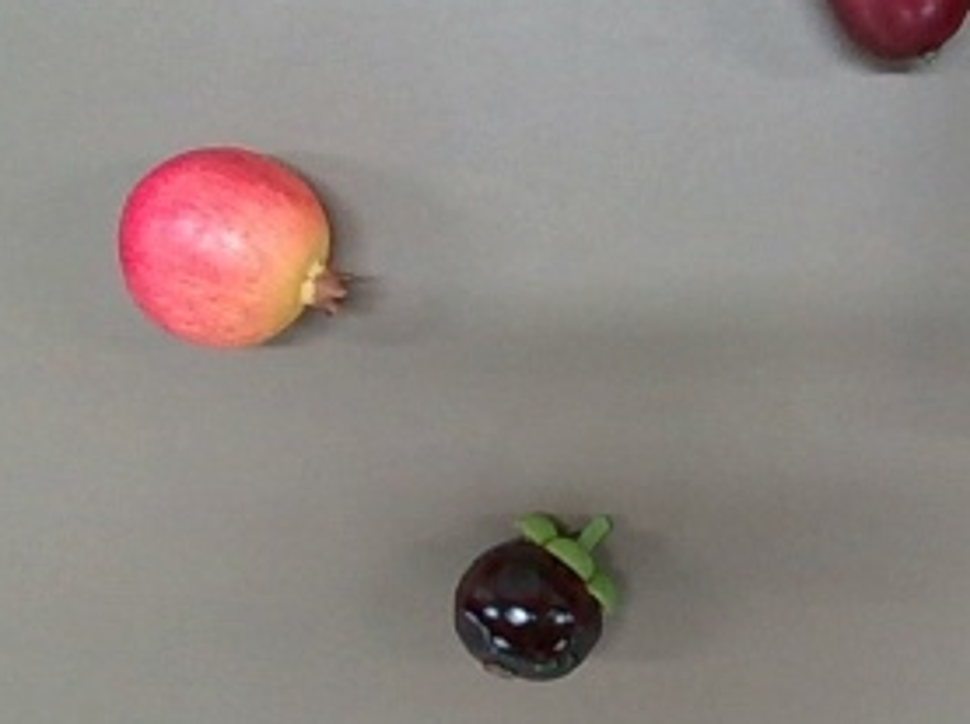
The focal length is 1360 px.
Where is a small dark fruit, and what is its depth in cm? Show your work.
Location: (534, 603)
Opposite edges: (535, 515), (535, 680)
Apparent span = 680 - 515 = 165 px
Physical span ≈ 6.6 cm
Depth = focal length × physical span / apparent span = 1360 × 6.6 / 165 = 54.4 cm
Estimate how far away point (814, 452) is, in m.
0.57
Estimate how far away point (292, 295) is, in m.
0.51
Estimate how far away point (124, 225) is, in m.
0.50
